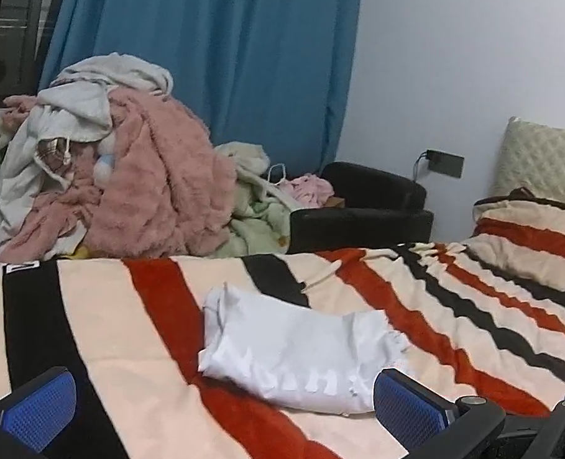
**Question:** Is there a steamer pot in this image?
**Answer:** no

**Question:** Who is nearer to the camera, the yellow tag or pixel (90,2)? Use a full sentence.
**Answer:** I can't tell, because I don't see any yellow tag.

